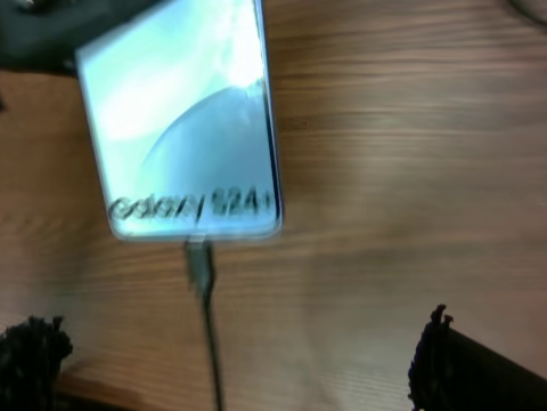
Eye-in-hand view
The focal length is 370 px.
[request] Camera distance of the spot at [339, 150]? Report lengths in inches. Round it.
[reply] 12 inches.
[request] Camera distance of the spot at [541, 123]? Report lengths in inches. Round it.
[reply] 10 inches.
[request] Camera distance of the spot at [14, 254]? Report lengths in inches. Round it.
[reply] 16 inches.
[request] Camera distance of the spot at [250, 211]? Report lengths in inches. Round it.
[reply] 6 inches.
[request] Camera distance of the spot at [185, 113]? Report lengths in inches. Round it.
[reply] 5 inches.
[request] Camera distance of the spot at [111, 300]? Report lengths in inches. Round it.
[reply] 15 inches.
